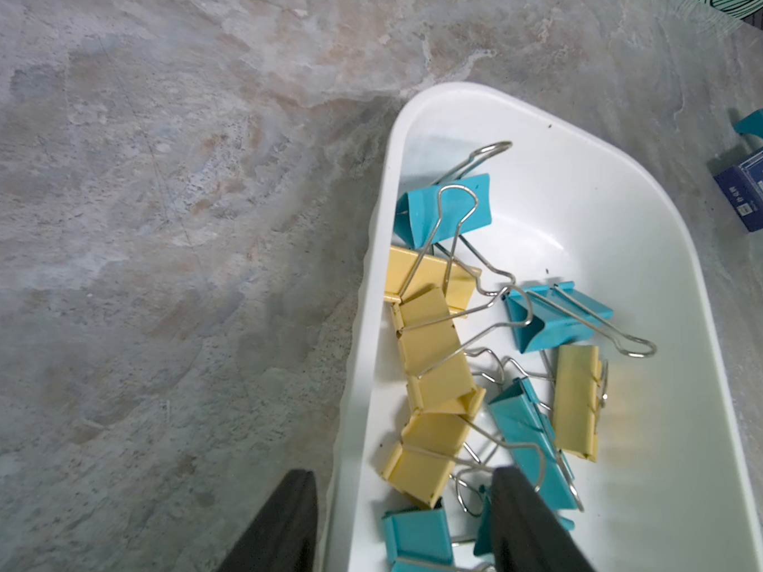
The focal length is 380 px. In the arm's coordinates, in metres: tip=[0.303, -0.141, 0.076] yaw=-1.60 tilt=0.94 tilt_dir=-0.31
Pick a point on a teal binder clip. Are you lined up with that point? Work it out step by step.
Teal binder clip: at (416, 529)
Where the gripper would land if it went straight down: (344, 474)
Gap right in the image ≈ 0.026 m
Gap up in the image ≈ -0.017 m
Image right, in the arm's axes = (cos(yaw), sin(yaw)) = (cos(-1.60), sin(-1.60)) = (-0.029, -1.000)
Image up, in the arm's axes = (-sin(yaw), cos(yaw)) = (1.000, -0.029)
Move = gap right × image right + gap up × image up = 0.026 × (-0.029, -1.000) + (-0.017) × (1.000, -0.029) = (-0.018, -0.026) m
Goal = tip + move = (0.303, -0.141) + (-0.018, -0.026) = (0.285, -0.167) m
Length of the move = √((-0.018)² + (-0.026)²) = 0.032 m
Lined up (within 0.02 m)? 0.032 ≥ 0.02, so no
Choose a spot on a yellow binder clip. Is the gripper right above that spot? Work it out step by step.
Yellow binder clip: at (441, 389)
Where the gripper would land if it went straight down: (344, 474)
Gap right in the image ≈ 0.033 m
Gap up in the image ≈ 0.030 m
Image right, in the arm's axes = (cos(yaw), sin(yaw)) = (cos(-1.60), sin(-1.60)) = (-0.029, -1.000)
Image up, in the arm's axes = (-sin(yaw), cos(yaw)) = (1.000, -0.029)
Move = gap right × image right + gap up × image up = 0.033 × (-0.029, -1.000) + 0.030 × (1.000, -0.029) = (0.029, -0.034) m
Goal = tip + move = (0.303, -0.141) + (0.029, -0.034) = (0.332, -0.175) m
Length of the move = √(0.029² + (-0.034)²) = 0.045 m
Lined up (within 0.02 m)? 0.045 ≥ 0.02, so no
